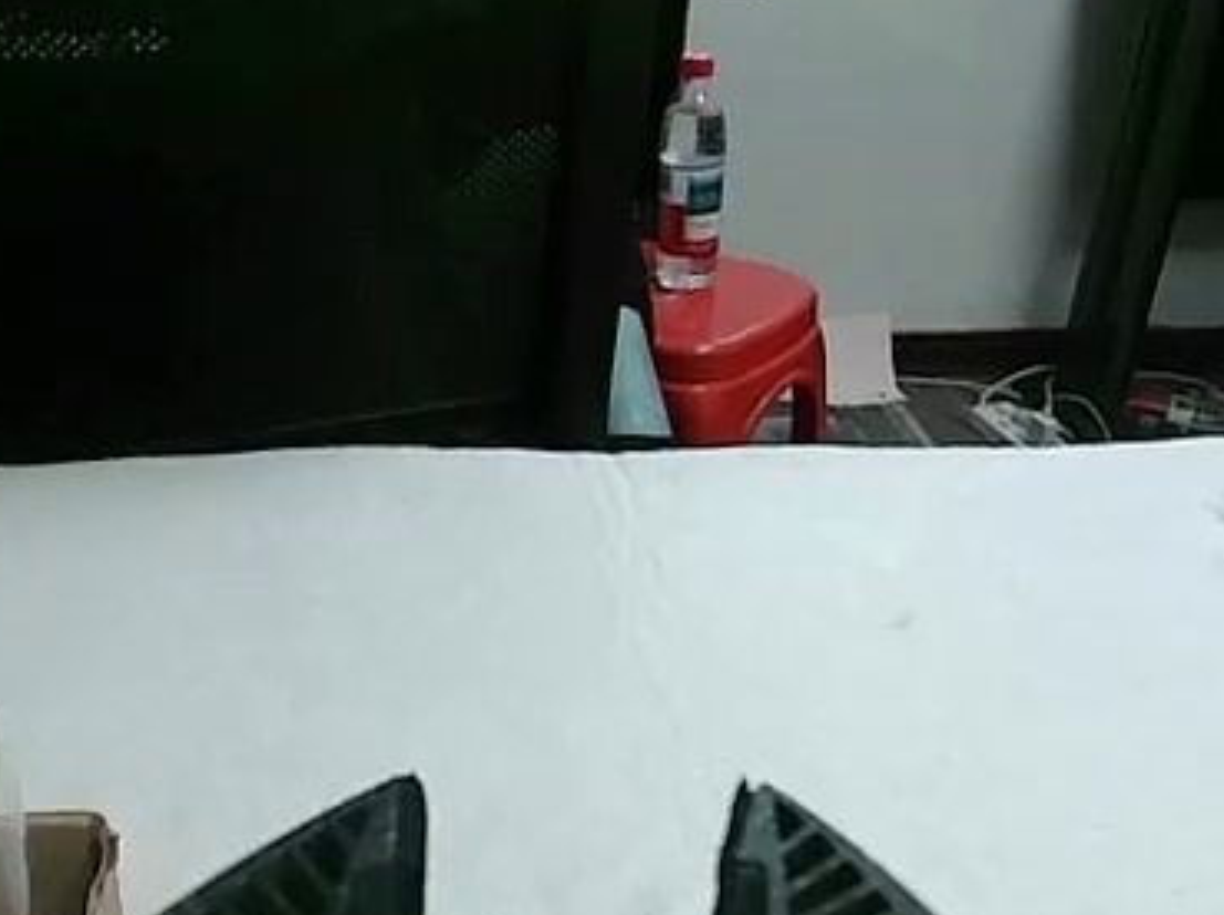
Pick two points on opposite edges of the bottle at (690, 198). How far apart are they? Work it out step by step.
Real size ≈ 20.8 cm
Endpoints: (685, 291), (699, 56)
Size in pixels = sqrt((699 - 685)^2 + (291 - 56)^2) = 235 px
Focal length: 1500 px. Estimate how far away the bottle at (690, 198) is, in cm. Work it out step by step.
Depth = focal length * real size / size in pixels = 1500 * 20.8 / 235 = 132.8 cm
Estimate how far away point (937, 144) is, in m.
1.64
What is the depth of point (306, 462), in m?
0.47
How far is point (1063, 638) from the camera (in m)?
0.39
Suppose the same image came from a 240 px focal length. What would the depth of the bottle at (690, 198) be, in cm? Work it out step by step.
Depth = focal length * real size / size in pixels = 240 * 20.8 / 235 = 21.2 cm
